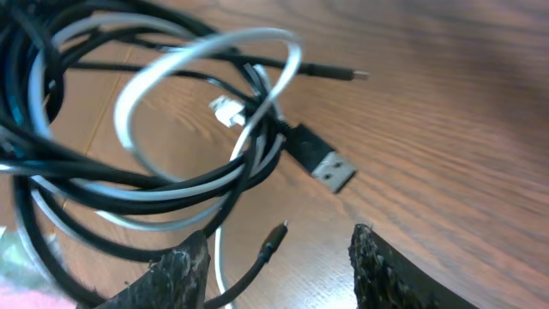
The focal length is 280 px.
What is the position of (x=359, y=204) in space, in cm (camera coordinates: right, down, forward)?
(8.8, 5.1, 27.7)

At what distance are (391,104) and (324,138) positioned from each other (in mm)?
79

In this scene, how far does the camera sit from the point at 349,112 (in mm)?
311

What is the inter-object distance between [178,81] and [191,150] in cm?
17.4

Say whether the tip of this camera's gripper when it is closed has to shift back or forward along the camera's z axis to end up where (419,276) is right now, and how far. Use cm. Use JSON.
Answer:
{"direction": "back", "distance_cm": 3.3}

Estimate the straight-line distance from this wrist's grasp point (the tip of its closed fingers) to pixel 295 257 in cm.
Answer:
22.7

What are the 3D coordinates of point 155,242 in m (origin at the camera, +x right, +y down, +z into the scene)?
(-0.198, 0.153, 0.474)

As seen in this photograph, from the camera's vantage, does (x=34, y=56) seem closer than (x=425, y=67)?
Yes

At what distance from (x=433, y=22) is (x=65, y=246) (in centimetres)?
89.8

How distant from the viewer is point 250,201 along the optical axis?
366 mm

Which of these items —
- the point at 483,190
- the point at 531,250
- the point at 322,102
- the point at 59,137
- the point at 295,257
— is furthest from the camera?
the point at 59,137

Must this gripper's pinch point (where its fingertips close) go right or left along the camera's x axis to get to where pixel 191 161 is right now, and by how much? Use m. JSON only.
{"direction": "left", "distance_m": 0.134}

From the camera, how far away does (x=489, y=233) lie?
8.28 inches

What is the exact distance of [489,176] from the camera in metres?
0.219

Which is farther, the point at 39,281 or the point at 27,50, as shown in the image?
the point at 39,281

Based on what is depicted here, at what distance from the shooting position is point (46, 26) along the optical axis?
0.323ft

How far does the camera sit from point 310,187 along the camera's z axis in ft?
1.038

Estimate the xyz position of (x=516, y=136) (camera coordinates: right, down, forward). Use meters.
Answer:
(0.191, -0.013, 0.215)

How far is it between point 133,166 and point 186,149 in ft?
0.607

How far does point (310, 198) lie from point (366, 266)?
0.233 metres

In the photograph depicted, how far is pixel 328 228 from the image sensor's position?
0.955ft

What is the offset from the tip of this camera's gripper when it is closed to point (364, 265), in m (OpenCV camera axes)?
(0.027, -0.002, -0.013)

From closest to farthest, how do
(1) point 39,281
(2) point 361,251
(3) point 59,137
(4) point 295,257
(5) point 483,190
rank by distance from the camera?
(2) point 361,251 → (5) point 483,190 → (4) point 295,257 → (3) point 59,137 → (1) point 39,281

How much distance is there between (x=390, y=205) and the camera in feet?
0.850

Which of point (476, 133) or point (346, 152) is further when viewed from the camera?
point (346, 152)

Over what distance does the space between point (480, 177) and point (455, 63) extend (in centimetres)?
10.7

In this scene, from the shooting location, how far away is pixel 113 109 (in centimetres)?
74.2
